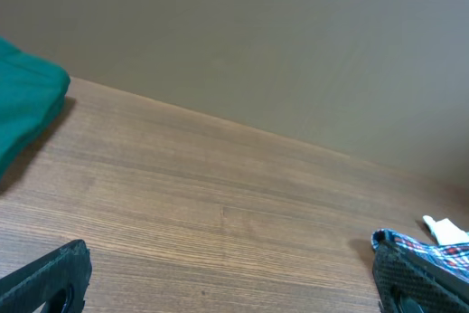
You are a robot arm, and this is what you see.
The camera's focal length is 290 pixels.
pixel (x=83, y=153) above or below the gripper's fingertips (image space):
above
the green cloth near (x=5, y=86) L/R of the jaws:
left
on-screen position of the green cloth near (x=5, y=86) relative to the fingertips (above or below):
above
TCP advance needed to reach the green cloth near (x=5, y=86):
29.5 cm
